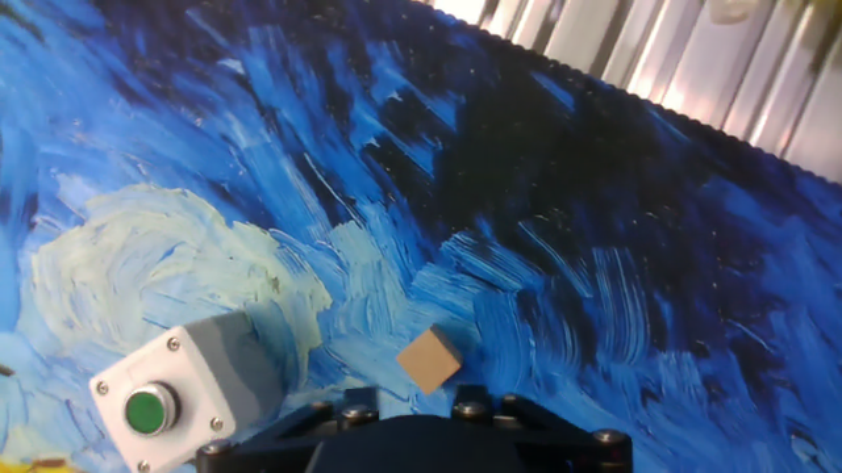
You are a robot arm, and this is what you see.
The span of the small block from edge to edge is 1.3 in.
